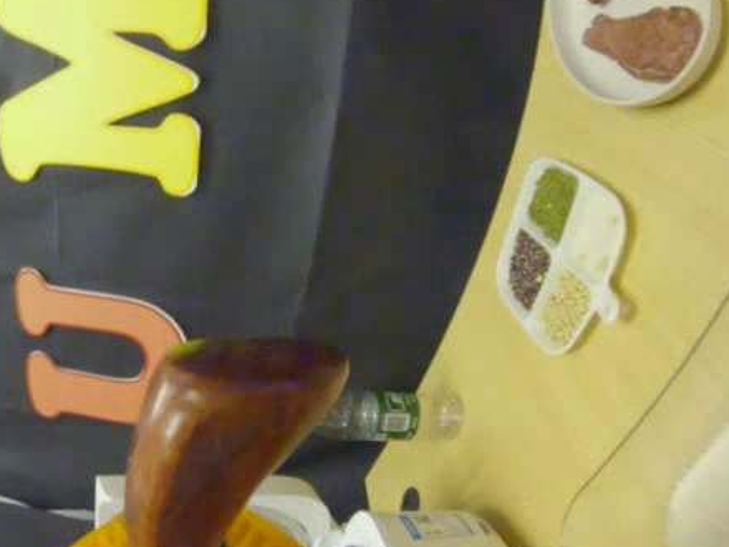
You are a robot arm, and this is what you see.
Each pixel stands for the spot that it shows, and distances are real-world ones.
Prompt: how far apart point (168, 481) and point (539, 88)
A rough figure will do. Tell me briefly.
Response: approx 24 inches

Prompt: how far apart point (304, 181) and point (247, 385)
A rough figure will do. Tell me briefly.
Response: approx 24 inches

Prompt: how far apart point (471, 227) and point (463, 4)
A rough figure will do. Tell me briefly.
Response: approx 13 inches

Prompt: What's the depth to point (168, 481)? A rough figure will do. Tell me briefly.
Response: Approximately 3 inches.

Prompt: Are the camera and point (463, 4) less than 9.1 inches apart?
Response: No.

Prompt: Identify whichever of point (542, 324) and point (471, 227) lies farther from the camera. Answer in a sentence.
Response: Point (471, 227) is farther.

